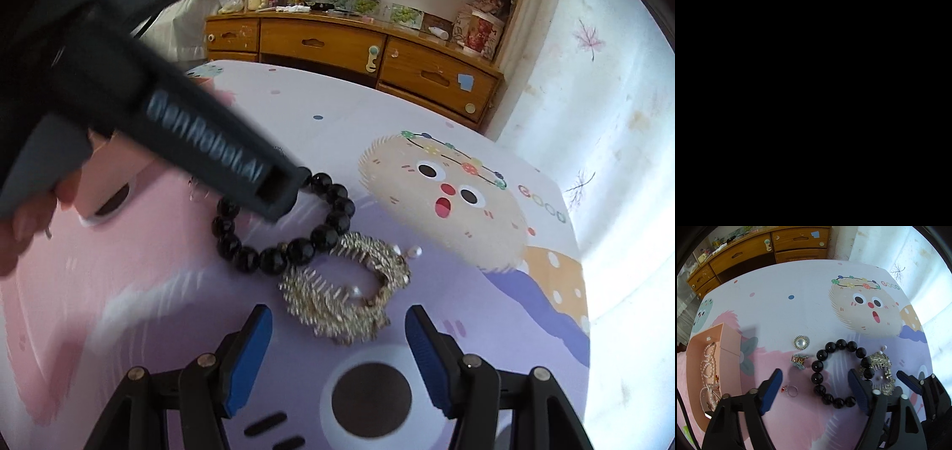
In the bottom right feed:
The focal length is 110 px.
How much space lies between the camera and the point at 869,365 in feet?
0.401

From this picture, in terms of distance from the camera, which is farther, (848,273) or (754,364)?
(848,273)

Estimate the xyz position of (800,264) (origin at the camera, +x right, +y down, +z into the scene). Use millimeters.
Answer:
(-34, -197, 214)

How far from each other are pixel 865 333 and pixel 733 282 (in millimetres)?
353

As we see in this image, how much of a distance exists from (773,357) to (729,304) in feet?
0.582

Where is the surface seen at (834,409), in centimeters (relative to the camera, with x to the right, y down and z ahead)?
(2.7, 9.0, 12.2)

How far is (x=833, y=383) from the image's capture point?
13.3 centimetres

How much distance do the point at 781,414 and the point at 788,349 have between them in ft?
0.309

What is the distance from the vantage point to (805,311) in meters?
0.167

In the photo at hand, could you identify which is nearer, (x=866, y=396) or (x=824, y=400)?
(x=866, y=396)

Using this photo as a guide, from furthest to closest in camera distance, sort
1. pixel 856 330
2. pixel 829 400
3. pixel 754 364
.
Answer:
pixel 856 330 → pixel 754 364 → pixel 829 400

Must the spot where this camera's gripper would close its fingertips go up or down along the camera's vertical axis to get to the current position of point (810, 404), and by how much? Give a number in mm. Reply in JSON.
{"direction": "down", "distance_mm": 46}

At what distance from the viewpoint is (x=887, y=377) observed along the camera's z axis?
0.128m

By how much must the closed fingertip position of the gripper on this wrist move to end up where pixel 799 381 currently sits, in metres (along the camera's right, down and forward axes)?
(-0.019, 0.016, 0.002)

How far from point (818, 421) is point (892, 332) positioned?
7.81 inches

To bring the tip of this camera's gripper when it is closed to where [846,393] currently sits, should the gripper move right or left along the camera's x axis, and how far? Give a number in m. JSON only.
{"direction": "right", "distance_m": 0.044}

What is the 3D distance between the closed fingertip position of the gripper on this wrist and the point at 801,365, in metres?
0.017

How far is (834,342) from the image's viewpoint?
152 millimetres

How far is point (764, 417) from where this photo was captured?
11.2 centimetres

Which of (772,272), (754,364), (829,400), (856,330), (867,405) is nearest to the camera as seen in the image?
(867,405)

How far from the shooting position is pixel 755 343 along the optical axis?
0.480 feet

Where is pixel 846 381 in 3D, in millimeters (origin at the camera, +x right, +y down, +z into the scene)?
(45, 53, 135)

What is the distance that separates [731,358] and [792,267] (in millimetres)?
236

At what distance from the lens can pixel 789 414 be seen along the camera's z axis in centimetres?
11.7

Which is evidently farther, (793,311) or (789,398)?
(793,311)

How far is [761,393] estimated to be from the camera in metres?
0.068

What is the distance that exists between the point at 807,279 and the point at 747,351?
0.591ft
